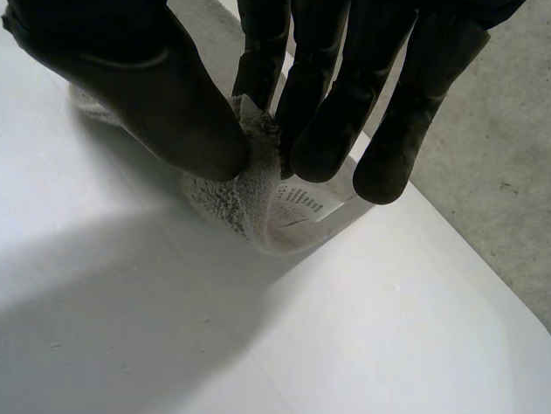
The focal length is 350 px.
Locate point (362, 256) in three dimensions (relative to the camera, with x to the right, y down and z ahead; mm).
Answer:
(76, 43, 302)

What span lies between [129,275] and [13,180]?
0.07 meters

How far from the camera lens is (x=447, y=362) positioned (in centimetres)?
27.9

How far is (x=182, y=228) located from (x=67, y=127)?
0.08 metres

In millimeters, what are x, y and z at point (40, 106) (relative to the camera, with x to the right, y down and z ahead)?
(-127, -54, 182)

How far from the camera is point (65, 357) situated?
0.12 m

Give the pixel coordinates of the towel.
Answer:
[231,203]

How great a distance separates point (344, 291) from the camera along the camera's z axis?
9.90 inches

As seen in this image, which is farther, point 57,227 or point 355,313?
point 355,313

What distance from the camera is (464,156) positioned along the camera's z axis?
581 millimetres

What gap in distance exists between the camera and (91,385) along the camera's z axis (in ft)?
0.38

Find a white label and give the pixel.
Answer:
(305, 203)

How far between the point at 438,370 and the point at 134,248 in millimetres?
240

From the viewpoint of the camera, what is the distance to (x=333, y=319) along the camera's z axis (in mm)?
223

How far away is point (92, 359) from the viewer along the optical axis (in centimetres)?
12.2

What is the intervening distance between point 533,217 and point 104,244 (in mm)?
630

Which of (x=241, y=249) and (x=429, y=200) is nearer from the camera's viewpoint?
(x=241, y=249)

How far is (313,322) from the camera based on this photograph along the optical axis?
0.21 metres

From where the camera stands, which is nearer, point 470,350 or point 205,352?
point 205,352
